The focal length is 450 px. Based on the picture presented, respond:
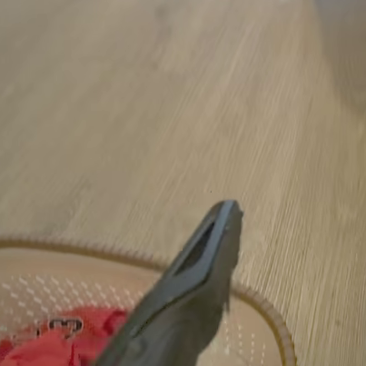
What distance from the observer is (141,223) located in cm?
59.9

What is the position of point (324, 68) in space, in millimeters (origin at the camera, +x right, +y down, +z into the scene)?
(234, -195, 725)

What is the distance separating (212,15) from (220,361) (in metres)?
0.663

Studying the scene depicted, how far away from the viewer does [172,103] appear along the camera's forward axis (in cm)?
72.5

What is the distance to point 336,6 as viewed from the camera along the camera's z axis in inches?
32.86

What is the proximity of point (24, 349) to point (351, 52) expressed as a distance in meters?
0.635

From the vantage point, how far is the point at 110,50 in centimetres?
82.9

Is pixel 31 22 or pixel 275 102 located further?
pixel 31 22

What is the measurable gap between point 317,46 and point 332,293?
0.467m

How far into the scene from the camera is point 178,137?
2.224 ft

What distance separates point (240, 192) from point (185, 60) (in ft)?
0.987

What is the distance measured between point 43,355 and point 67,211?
0.228 m

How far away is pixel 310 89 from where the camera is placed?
699 millimetres

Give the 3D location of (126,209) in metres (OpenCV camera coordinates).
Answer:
(-0.065, 0.032, 0.615)

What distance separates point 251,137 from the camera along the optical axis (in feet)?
2.151

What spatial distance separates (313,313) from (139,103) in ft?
1.375

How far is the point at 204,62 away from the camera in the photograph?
0.778 meters

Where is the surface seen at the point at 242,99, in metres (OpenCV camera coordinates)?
(0.091, -0.131, 0.708)

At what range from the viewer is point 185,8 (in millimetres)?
886
